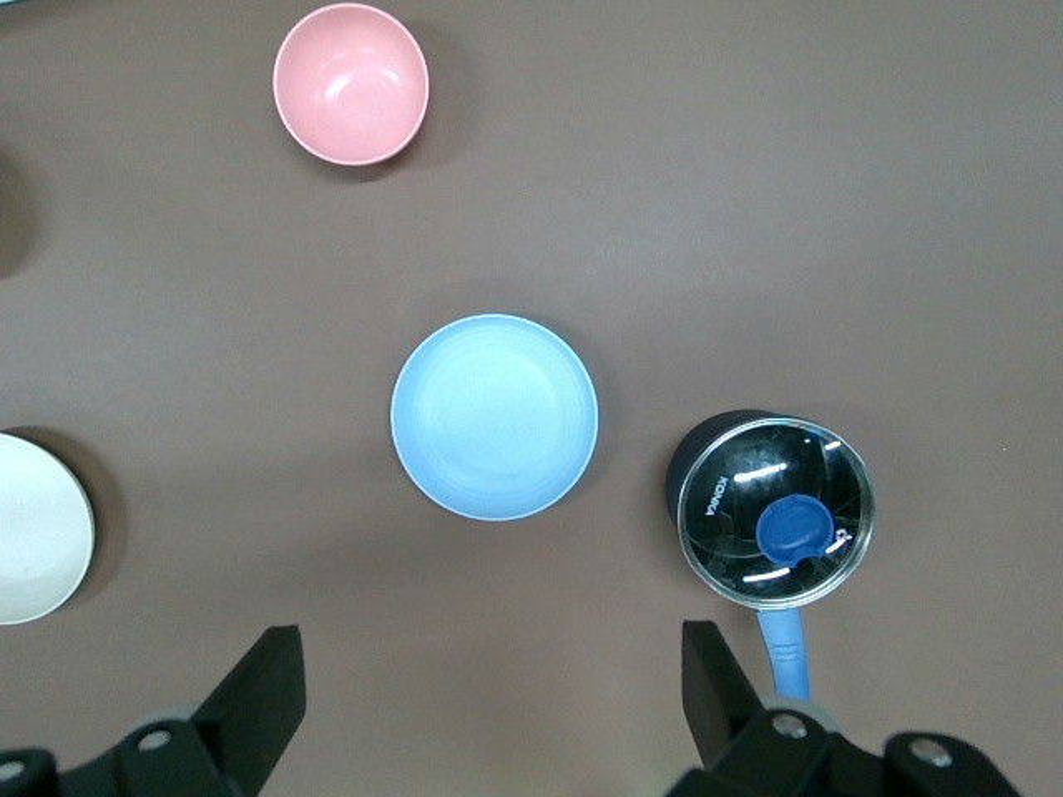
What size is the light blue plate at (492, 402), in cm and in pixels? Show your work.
Real size: about 20.1 cm
Opposite edges: (494, 314), (494, 520)
Apparent size = 520 - 314 = 206 px
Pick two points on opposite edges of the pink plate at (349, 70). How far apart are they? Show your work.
Real size: about 13.5 cm
Opposite edges: (274, 84), (427, 84)
Apparent size = 427 - 274 = 153 px
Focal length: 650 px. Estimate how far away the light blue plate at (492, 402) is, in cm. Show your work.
Depth = focal length * real size / apparent size = 650 * 20.1 / 206 = 63.4 cm
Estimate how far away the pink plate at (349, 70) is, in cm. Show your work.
Depth = focal length * real size / apparent size = 650 * 13.5 / 153 = 57.4 cm
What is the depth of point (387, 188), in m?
0.617
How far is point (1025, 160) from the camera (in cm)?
59.6
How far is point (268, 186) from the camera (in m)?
0.619
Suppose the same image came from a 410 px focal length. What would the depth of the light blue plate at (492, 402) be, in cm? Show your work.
Depth = focal length * real size / apparent size = 410 * 20.1 / 206 = 40.0 cm
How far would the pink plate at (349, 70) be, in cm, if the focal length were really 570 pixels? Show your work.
Depth = focal length * real size / apparent size = 570 * 13.5 / 153 = 50.3 cm
